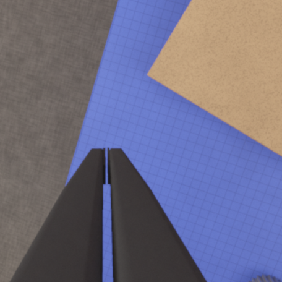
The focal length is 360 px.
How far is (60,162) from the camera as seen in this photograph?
4.105 feet

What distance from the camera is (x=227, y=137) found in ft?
1.170

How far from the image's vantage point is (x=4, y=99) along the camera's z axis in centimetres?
123.9

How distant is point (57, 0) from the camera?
1.182 metres

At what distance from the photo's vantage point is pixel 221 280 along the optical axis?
37.5 cm

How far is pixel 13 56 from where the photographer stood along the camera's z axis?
47.93 inches

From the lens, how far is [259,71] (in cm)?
31.2

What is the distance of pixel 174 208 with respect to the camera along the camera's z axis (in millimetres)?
370
